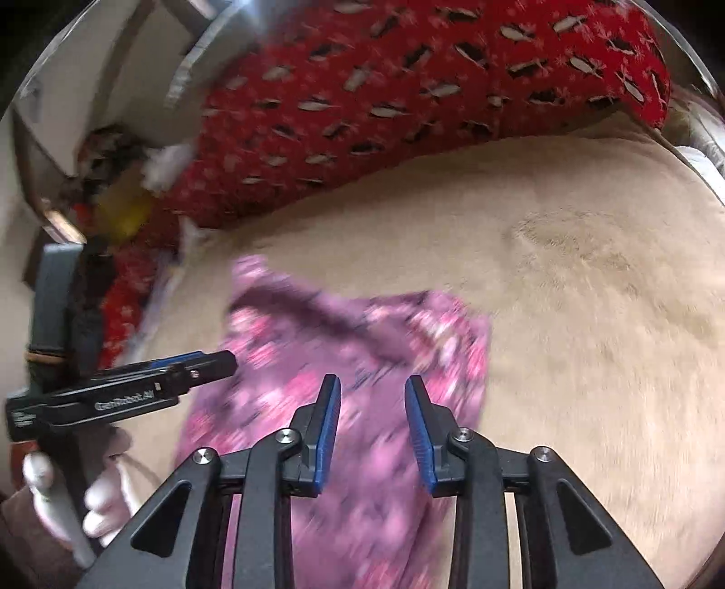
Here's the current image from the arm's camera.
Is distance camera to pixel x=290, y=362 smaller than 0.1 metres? No.
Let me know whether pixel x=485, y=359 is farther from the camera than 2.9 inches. Yes.
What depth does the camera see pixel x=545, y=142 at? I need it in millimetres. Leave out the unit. 221
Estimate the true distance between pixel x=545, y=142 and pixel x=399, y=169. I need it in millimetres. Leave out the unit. 186
